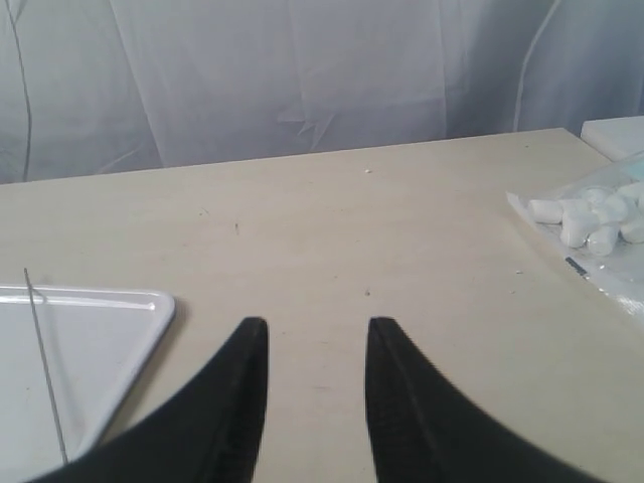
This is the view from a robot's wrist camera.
<question>how much further does the gripper need to advance to be level with the thin grey metal skewer
A) 134 mm
B) 88 mm
C) 206 mm
D) 315 mm</question>
<answer>D</answer>
<question>Before grasping the thin grey metal skewer, should you move the gripper right?
A) Yes
B) No</question>
<answer>B</answer>
